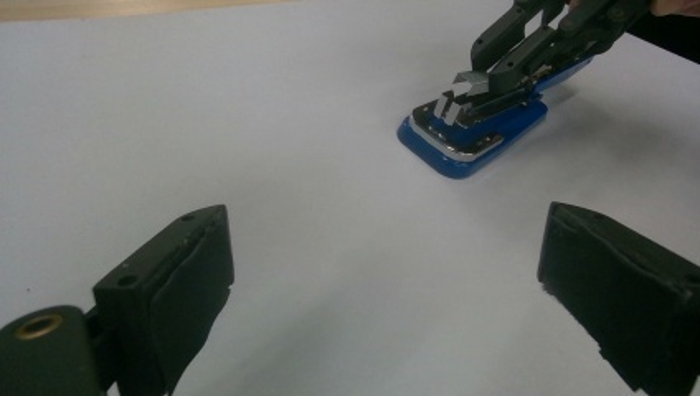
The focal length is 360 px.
> Judging by depth only, is the stapler at (474,136) nearer to the viewer than the surface at (406,292)? Write 1 for yes and 0 for no.
0
> What's the distance from my viewpoint to the surface at (387,30), in m? Roughly is fine.
0.36 metres.
> The surface at (177,335) or the surface at (491,28): which one is nearer the camera?
The surface at (177,335).
> What distance is the surface at (299,113) from the camera at, in m? Roughly is fine.
0.24 metres.
